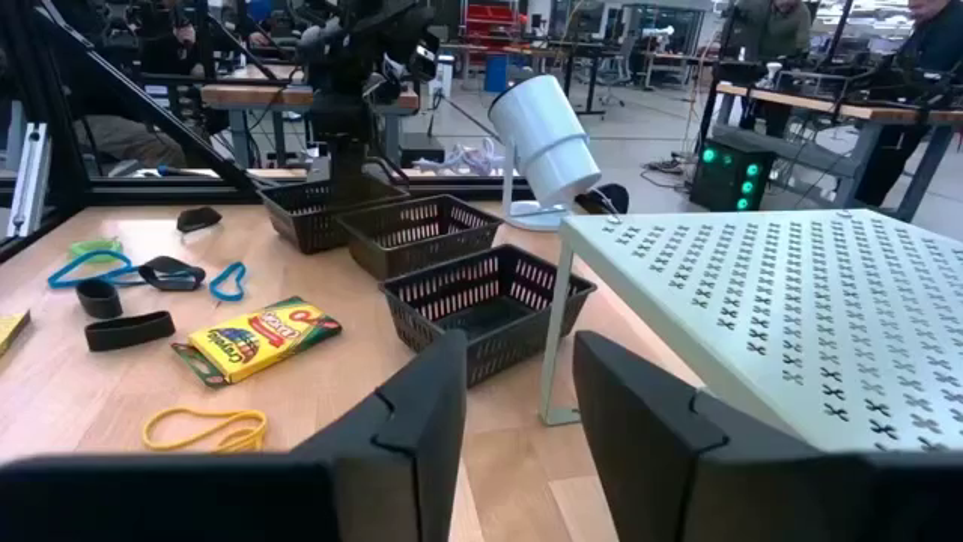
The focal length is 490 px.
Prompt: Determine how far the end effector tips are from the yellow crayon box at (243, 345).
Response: About 340 mm

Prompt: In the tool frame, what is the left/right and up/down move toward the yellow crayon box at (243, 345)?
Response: 197 mm to the left, 134 mm down

